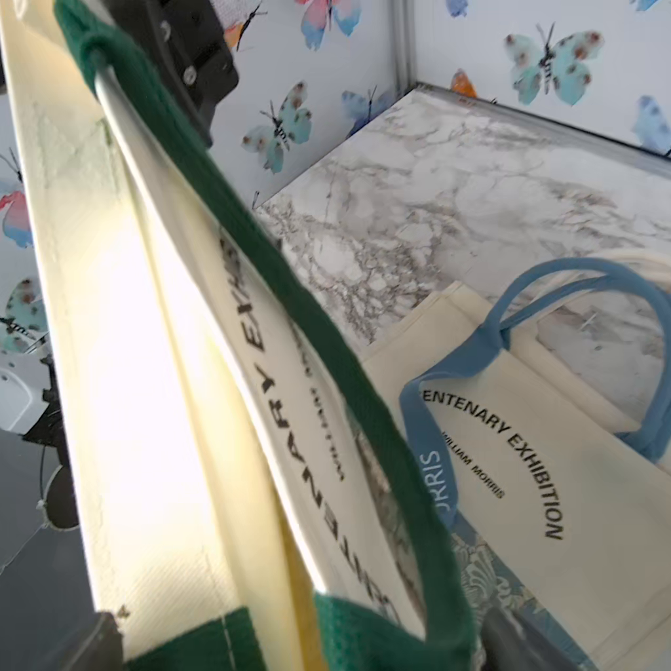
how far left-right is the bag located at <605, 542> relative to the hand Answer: right: 0.261 metres
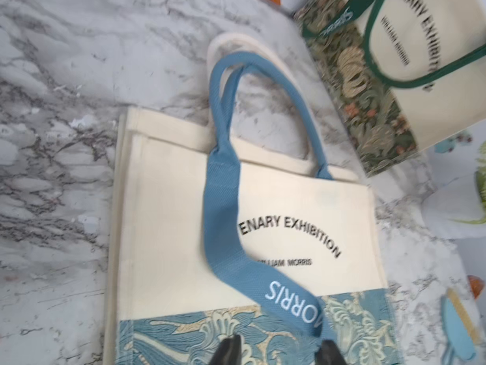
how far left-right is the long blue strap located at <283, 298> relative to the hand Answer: right: 0.009 metres
